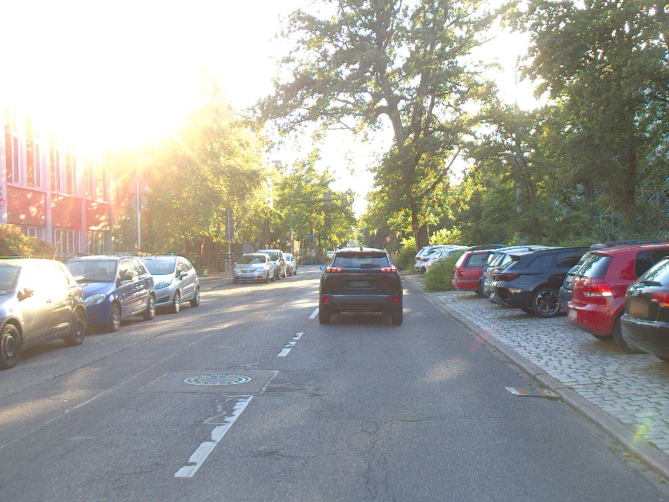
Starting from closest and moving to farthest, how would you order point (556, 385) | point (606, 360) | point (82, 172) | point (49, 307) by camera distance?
point (556, 385), point (606, 360), point (49, 307), point (82, 172)

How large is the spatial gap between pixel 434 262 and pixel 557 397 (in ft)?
74.3

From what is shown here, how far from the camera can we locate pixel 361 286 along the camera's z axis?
14.9 m

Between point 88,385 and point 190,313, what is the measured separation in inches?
409

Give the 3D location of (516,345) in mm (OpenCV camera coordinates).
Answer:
(2992, 1483, 12255)

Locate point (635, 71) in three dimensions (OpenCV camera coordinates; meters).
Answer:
(6.82, -3.88, 16.75)

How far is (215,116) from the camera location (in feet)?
148

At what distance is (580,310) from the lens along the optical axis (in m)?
11.1

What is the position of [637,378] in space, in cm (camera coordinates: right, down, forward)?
(356, 142, 867)

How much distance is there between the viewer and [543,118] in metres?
49.0

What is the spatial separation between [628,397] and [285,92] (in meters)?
38.5

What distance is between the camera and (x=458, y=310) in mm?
19697

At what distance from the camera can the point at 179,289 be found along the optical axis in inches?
807

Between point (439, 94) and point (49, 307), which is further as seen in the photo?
point (439, 94)

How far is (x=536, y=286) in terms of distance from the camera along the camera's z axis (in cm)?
1608

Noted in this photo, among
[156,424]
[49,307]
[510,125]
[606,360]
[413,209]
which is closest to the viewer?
[156,424]

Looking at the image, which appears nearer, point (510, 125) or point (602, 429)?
point (602, 429)

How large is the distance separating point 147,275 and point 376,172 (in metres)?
31.6

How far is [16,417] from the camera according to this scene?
6969 mm

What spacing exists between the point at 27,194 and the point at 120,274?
68.5 feet

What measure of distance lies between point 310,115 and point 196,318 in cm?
2771

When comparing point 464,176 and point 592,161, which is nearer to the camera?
point 592,161

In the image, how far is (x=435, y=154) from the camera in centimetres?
4885
